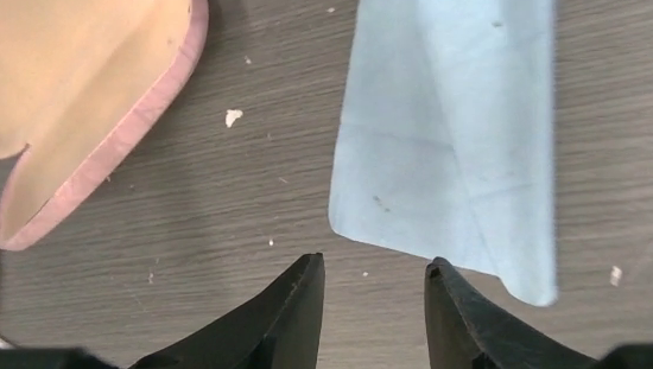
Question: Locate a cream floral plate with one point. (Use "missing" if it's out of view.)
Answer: missing

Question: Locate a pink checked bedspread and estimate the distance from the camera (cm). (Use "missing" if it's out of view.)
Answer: missing

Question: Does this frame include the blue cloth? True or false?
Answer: True

